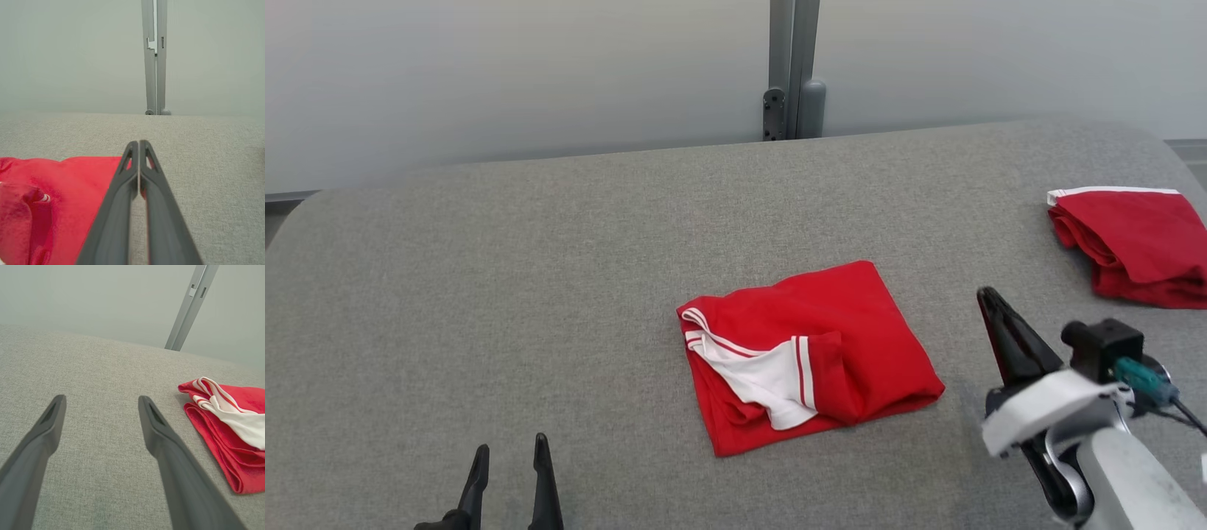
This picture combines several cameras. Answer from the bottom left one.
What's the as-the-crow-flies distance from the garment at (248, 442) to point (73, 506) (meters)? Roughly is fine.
0.20 meters
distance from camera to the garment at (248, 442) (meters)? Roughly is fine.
0.22 meters
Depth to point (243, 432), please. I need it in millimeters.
231 millimeters
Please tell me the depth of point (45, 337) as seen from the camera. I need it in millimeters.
363 millimeters
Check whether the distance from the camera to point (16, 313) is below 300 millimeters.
No
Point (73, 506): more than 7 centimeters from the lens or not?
Yes
